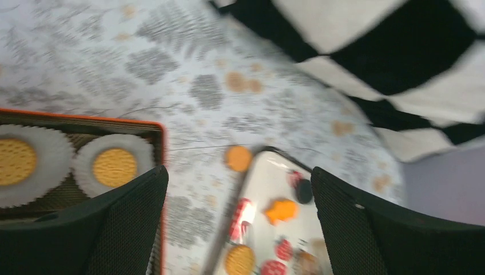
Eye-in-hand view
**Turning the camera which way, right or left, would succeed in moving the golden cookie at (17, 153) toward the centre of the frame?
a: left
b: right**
a

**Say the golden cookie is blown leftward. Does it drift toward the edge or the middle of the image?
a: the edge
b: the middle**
a

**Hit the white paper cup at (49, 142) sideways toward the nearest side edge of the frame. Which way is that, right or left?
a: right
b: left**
b

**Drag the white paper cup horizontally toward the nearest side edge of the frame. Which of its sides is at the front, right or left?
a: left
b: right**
a

